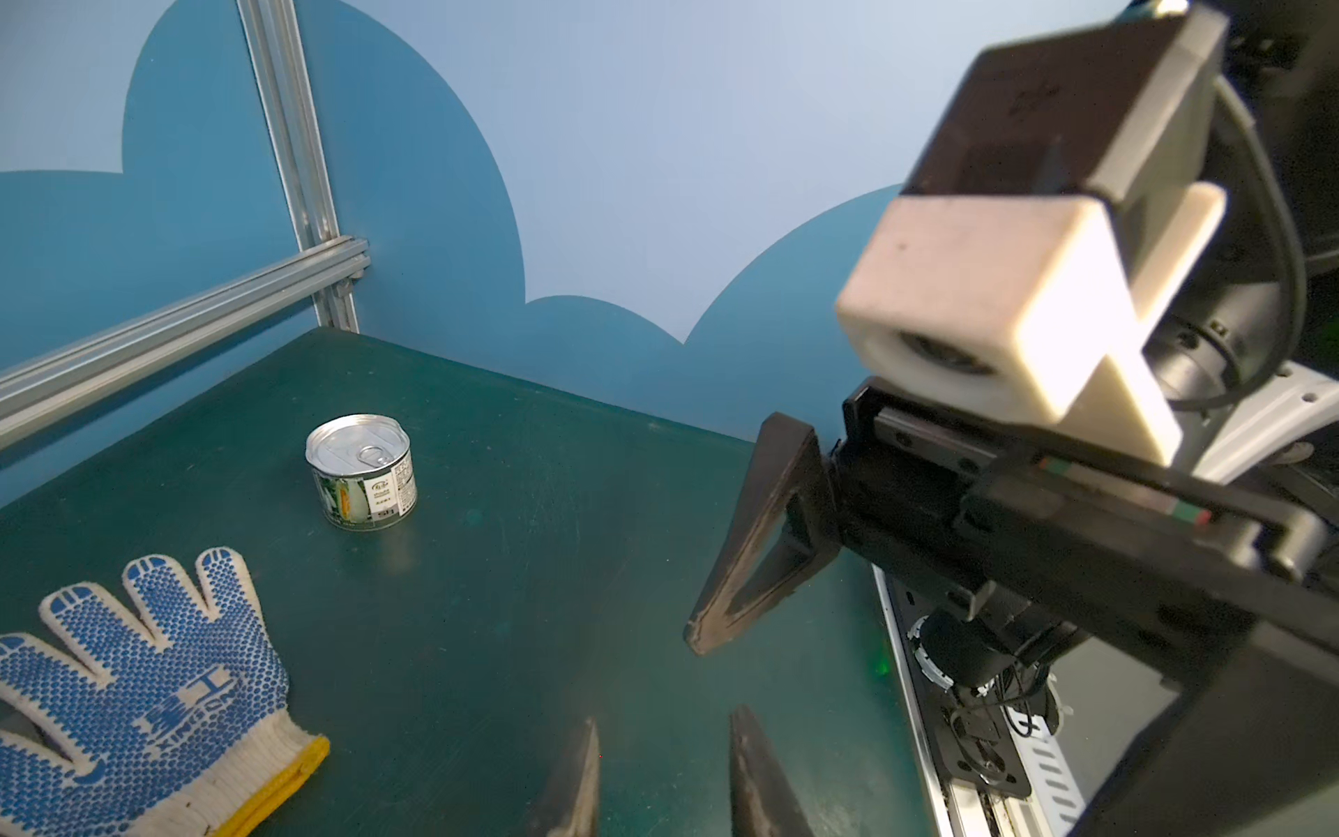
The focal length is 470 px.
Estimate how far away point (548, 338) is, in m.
0.61
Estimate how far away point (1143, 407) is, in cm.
9.5
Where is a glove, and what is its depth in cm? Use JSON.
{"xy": [178, 751], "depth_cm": 25.4}
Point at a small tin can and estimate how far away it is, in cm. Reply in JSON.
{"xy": [360, 460], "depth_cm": 36.5}
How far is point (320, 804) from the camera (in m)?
0.26
